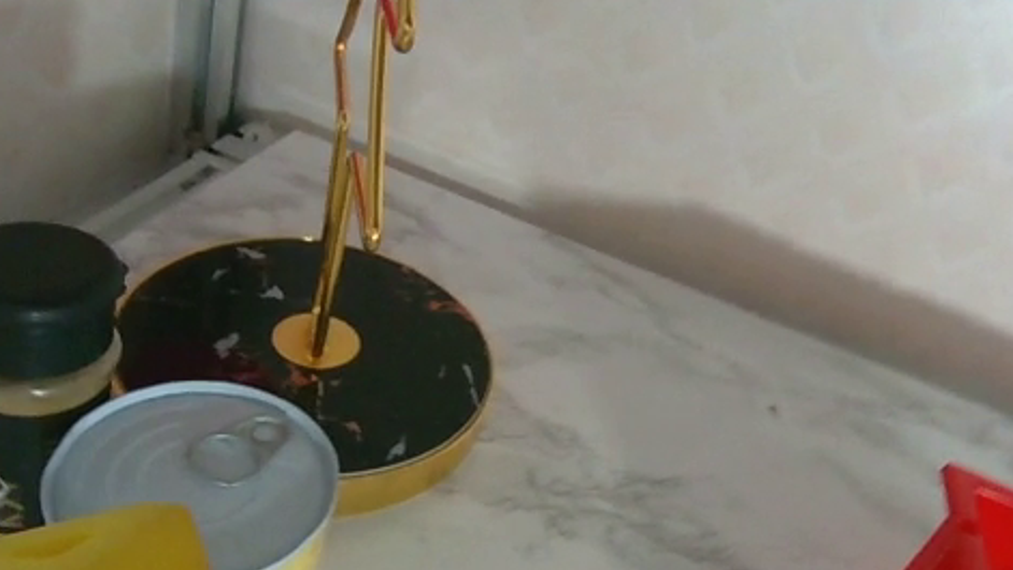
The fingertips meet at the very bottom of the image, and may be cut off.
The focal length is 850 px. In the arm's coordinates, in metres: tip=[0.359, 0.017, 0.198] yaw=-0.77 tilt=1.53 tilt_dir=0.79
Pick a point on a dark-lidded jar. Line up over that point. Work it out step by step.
Dark-lidded jar: pixel (24, 349)
Going straight down, the gripper lands: below the image
Error right in the image ~ -0.133 m
Error up in the image ~ 0.106 m
Image right, in the arm's axes = (cos(yaw), sin(yaw)) = (cos(-0.77), sin(-0.77)) = (0.718, -0.696)
Image up, in the arm's axes = (-sin(yaw), cos(yaw)) = (0.696, 0.718)
Move = error right * image right + error up * image up = -0.133 * (0.718, -0.696) + 0.106 * (0.696, 0.718) = (-0.022, 0.169) m
Target = tip + move = (0.359, 0.017) + (-0.022, 0.169) = (0.337, 0.186) m
Length of the move = sqrt((-0.022)**2 + 0.169**2) = 0.170 m
Lined up before the move (within 0.02 m)? 0.170 >= 0.02, so no
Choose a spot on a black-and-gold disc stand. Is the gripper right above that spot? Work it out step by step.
Black-and-gold disc stand: pixel (396, 360)
Going straight down, the gripper lands: below the image
Error right in the image ~ -0.052 m
Error up in the image ~ 0.224 m
Image right, in the arm's axes = (cos(yaw), sin(yaw)) = (cos(-0.77), sin(-0.77)) = (0.718, -0.696)
Image up, in the arm's axes = (-sin(yaw), cos(yaw)) = (0.696, 0.718)
Move = error right * image right + error up * image up = -0.052 * (0.718, -0.696) + 0.224 * (0.696, 0.718) = (0.119, 0.197) m
Target = tip + move = (0.359, 0.017) + (0.119, 0.197) = (0.478, 0.214) m
Length of the move = sqrt(0.119**2 + 0.197**2) = 0.230 m
Lined up (within 0.02 m)? 0.230 >= 0.02, so no
